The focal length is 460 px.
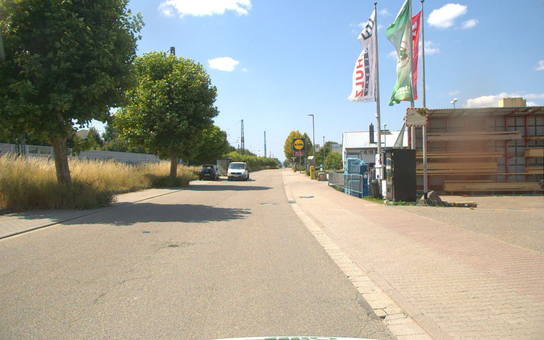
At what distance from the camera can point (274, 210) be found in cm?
1664

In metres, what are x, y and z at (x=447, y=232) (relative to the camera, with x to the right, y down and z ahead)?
(3.68, 1.33, 9.85)

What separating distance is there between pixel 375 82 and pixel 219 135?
32.5 meters

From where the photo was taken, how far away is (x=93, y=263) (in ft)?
24.1

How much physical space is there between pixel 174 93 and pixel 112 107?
15244mm

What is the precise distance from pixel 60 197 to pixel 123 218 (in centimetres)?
372

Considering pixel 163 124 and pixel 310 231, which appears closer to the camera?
pixel 310 231

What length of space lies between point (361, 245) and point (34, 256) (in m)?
5.89

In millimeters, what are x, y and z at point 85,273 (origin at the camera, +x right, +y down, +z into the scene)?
(-2755, 1462, 6597)

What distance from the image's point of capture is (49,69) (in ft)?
49.3

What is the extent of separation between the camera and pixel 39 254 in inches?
319

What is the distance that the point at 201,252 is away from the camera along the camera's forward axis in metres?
8.17

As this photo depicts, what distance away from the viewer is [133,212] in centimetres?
1554

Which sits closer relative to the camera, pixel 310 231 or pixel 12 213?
pixel 310 231

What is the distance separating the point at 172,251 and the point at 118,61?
461 inches

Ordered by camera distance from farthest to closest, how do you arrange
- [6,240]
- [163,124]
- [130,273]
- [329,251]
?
[163,124] > [6,240] > [329,251] > [130,273]

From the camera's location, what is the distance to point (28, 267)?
7041mm

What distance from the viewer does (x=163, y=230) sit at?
11.3m

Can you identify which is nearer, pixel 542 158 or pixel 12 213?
pixel 12 213

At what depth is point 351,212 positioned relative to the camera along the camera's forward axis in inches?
588

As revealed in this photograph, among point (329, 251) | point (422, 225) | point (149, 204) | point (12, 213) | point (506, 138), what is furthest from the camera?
point (506, 138)

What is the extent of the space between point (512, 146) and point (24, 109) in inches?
1269

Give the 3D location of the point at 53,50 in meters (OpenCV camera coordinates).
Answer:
(-7.45, -3.73, 15.29)
